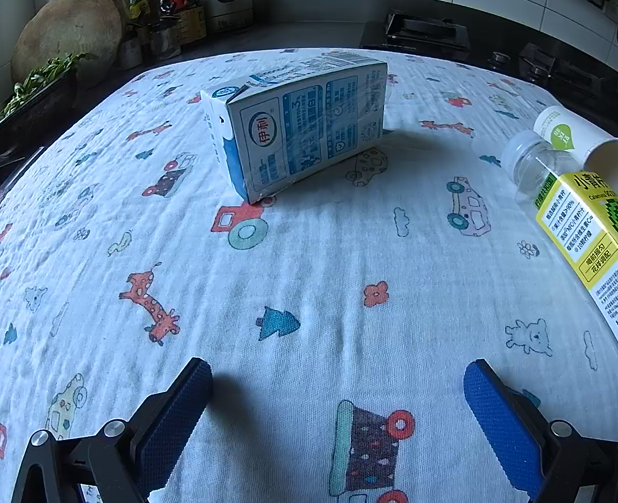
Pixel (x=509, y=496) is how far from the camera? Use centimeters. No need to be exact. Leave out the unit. 7
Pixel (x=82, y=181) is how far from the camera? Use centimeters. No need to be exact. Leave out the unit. 23
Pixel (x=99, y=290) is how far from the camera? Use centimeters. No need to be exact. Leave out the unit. 14
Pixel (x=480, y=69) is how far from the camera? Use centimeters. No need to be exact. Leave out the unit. 41
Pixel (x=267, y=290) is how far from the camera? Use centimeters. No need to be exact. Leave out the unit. 14
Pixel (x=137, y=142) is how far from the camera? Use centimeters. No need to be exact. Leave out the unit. 26
